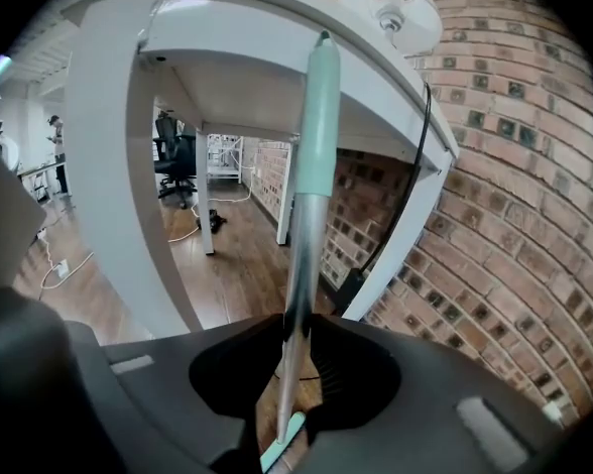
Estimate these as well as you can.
(1) How much distance separates the camera from the surface at (230,126)?
Solution: About 60.2 cm from the camera.
(2) I'd like the distance from the camera to the surface at (286,238).
Solution: Close to 112.0 cm.
(3) The surface at (344,315) or the surface at (194,259), which one's closer?
Solution: the surface at (344,315)
(4) Let me know the depth of the surface at (383,231).
Solution: Roughly 48.1 cm from the viewpoint.
(5) I need to know which is nearer the camera, the surface at (180,186) or the surface at (225,157).
Solution: It's the surface at (180,186).
(6) How distant is the surface at (225,157) from the surface at (383,231)?
Solution: Roughly 326.8 cm in a straight line.
